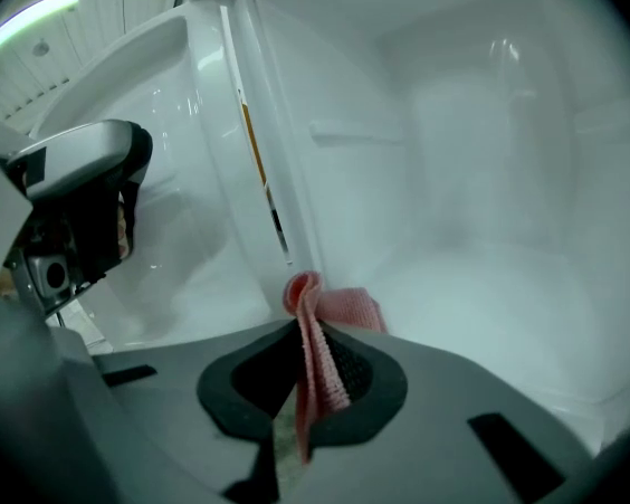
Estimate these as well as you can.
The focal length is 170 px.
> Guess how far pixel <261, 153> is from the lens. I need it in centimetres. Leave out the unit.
11.9
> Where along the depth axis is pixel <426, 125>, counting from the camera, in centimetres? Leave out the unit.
14.3
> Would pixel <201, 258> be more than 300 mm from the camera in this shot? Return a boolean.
False
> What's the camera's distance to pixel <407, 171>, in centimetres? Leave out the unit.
17.4
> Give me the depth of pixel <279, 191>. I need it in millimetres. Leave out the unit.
128
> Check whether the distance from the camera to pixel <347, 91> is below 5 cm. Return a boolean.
False
